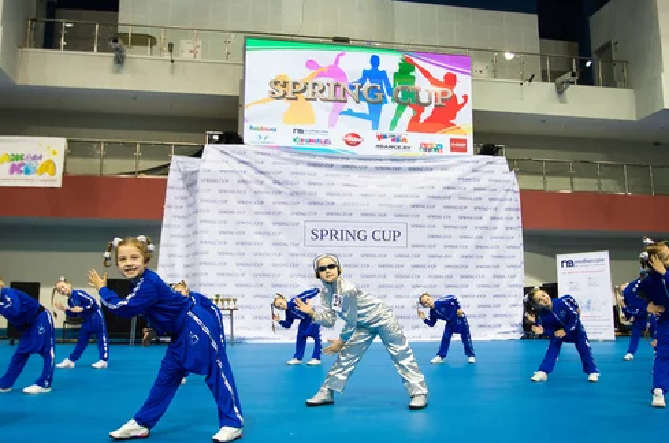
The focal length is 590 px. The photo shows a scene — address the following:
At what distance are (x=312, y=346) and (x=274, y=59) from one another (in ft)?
26.2

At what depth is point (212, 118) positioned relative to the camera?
21.0 m

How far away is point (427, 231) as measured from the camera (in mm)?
16185

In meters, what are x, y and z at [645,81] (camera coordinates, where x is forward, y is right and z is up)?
(20.85, 10.96, 4.95)

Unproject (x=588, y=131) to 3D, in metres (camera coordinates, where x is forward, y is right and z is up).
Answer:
(22.49, 9.70, 3.42)

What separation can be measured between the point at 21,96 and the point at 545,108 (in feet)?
57.1

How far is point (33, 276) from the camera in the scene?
18.2 metres

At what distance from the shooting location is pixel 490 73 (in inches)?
805

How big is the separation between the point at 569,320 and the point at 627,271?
599 inches

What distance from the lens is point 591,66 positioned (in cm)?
2194

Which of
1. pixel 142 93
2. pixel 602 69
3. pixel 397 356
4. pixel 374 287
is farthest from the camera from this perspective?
pixel 602 69

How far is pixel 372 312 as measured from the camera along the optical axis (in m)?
6.28

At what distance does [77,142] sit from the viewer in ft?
54.7

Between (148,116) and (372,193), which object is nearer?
(372,193)

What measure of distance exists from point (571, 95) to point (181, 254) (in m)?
14.6

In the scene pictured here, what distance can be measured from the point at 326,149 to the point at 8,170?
8.52 meters

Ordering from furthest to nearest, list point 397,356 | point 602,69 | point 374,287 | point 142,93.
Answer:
point 602,69 > point 142,93 > point 374,287 > point 397,356

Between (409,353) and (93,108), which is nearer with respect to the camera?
(409,353)

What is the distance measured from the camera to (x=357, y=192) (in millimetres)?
16051

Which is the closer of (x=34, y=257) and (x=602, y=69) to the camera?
(x=34, y=257)

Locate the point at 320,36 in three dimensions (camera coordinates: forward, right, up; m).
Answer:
(20.26, -0.47, 6.37)

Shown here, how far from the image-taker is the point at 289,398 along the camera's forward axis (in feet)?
21.7

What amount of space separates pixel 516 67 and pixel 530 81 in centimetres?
84
